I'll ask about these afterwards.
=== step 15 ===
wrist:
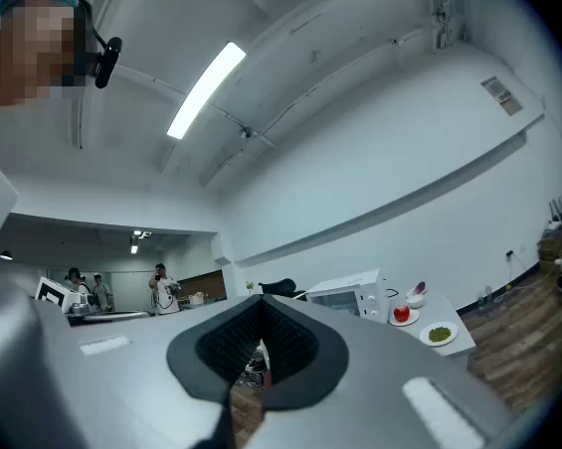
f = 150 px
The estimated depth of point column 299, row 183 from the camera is 2.07 m.
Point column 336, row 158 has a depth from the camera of 1.78 m.
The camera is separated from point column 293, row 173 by 2.14 m.
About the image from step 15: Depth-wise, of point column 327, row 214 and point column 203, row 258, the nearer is point column 327, row 214.
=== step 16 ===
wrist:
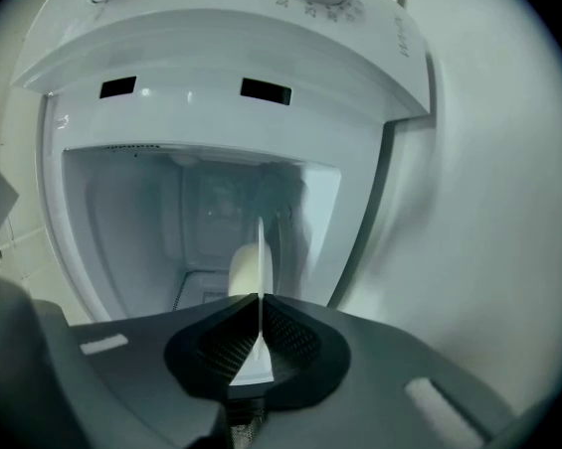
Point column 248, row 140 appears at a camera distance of 0.07 m.
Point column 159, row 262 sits 0.23 m from the camera.
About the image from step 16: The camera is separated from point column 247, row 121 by 0.06 m.
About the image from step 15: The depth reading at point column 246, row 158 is 2.53 m.
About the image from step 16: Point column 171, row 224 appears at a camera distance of 0.28 m.
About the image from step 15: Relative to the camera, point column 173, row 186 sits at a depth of 2.33 m.
